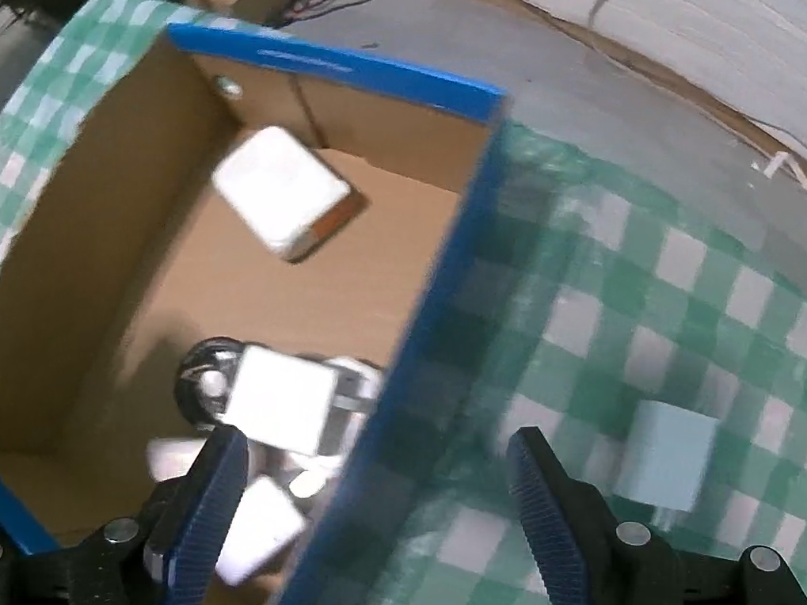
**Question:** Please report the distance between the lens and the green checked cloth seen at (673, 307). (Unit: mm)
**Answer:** 272 mm

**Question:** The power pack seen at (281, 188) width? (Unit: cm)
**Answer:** 6.8 cm

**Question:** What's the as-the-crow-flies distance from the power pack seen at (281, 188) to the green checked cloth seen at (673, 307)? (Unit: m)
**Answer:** 0.266 m

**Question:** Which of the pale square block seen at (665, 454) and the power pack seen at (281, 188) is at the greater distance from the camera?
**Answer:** the power pack

